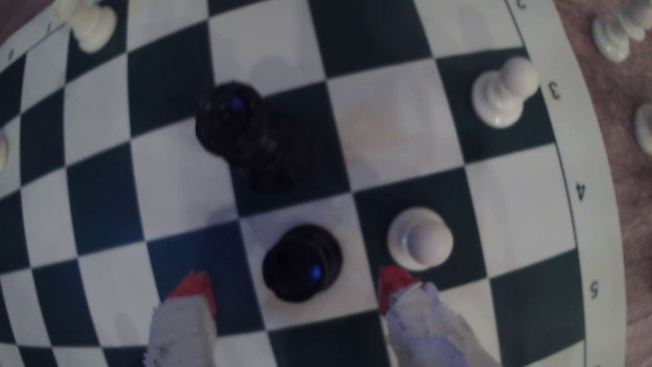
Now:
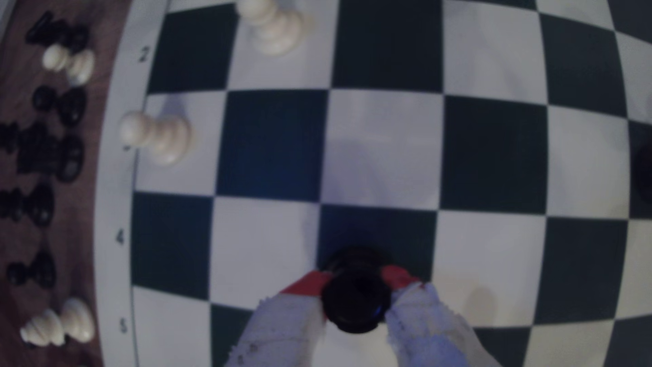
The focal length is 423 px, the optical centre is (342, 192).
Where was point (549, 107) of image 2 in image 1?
[132, 141]
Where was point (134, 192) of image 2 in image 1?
out of view
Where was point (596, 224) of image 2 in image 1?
[196, 234]
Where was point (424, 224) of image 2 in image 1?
[72, 268]
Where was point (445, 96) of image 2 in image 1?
[67, 167]
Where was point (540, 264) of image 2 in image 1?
[153, 285]
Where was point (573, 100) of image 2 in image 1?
[154, 123]
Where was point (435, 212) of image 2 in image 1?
[75, 258]
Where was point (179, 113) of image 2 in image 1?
out of view
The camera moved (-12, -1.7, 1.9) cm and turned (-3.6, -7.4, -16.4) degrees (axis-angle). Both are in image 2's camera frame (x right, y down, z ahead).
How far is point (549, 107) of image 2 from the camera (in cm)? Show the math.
In image 1: (132, 141)
Lens distortion: too large to triangulate
Estimated depth ≈ 12.4 cm
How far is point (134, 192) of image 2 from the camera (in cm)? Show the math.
In image 1: out of view, so can't triangulate
Estimated depth ≈ 14.3 cm
